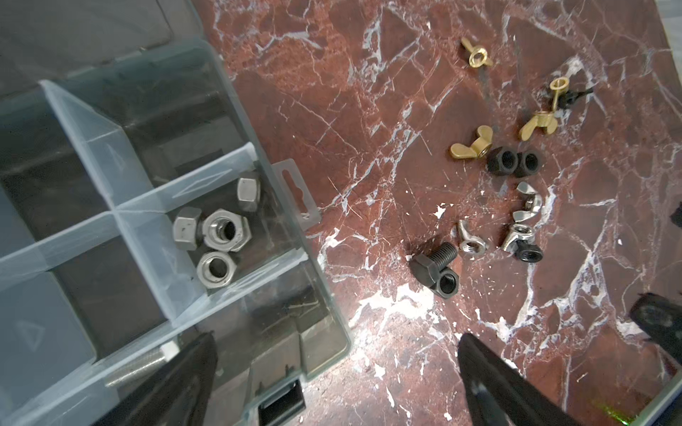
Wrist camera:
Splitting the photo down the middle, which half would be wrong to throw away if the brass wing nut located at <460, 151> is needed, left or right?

Right

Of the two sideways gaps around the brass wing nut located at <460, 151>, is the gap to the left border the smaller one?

No

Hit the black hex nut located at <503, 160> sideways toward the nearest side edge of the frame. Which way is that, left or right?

Right

